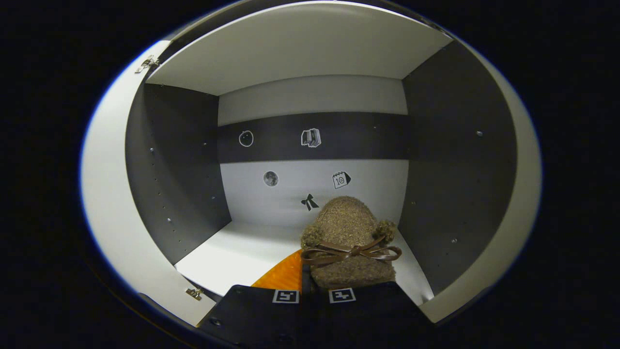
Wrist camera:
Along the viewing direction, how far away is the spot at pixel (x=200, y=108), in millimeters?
279 mm.

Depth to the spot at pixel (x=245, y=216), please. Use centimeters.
41.1 cm.

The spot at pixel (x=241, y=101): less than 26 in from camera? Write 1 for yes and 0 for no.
1

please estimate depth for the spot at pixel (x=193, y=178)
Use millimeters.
282 mm.

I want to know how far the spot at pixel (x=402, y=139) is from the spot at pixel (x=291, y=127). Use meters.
0.255 m.

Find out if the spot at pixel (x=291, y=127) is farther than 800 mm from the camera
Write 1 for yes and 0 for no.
0

